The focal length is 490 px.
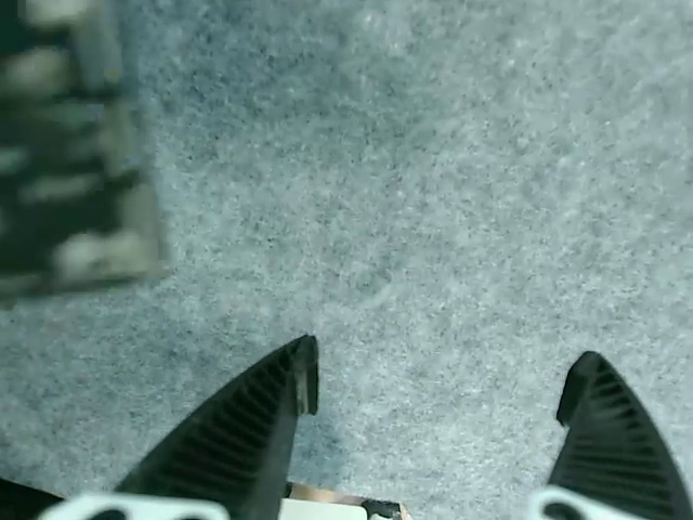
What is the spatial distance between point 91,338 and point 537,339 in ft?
0.603

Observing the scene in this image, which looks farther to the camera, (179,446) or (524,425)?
(524,425)

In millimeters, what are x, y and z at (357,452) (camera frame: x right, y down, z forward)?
(-1, 84, 215)

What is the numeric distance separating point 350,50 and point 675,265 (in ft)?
0.505

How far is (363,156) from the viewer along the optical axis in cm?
18.3

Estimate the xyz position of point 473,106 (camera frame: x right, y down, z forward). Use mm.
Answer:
(42, -57, 180)

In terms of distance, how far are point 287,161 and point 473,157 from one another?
7.0 cm

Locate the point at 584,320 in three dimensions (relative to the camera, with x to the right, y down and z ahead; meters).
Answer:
(0.093, 0.025, 0.205)

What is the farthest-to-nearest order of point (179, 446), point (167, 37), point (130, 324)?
1. point (130, 324)
2. point (167, 37)
3. point (179, 446)

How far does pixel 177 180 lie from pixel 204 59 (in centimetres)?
4.5

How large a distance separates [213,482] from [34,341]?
159mm

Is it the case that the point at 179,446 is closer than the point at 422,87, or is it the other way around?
the point at 179,446

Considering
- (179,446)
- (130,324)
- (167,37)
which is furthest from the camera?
(130,324)

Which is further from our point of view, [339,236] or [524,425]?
[524,425]

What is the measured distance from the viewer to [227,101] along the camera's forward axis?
177 millimetres

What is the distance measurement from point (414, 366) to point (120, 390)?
0.406ft

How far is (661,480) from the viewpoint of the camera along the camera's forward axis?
0.080 meters

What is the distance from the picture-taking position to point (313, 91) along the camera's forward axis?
177 millimetres

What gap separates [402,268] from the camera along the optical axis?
195 millimetres

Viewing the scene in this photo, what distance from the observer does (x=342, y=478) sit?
0.219 meters

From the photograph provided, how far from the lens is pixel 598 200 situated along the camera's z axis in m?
0.191

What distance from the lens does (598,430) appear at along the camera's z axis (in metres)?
0.092

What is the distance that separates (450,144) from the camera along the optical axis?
0.599ft
